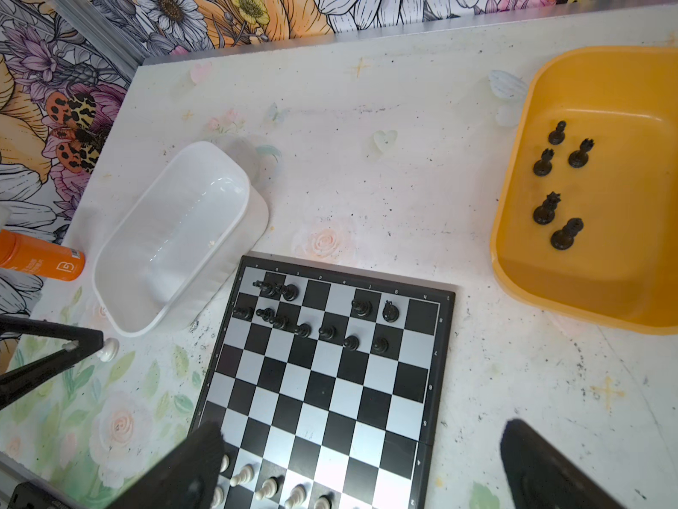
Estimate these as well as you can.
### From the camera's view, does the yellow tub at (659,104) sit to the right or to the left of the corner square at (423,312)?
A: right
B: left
A

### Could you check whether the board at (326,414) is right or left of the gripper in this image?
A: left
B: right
A

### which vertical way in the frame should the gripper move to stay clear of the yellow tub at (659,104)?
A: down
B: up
A

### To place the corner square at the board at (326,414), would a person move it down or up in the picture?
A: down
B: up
A

